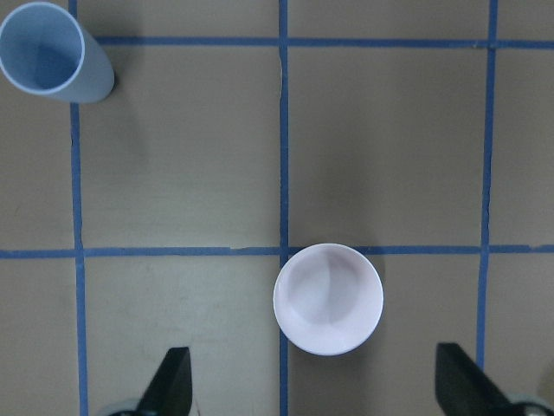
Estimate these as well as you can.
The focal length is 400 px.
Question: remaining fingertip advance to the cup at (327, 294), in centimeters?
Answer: 30.6 centimeters

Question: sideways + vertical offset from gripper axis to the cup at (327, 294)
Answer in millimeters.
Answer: 42 millimeters to the right, 77 millimeters down

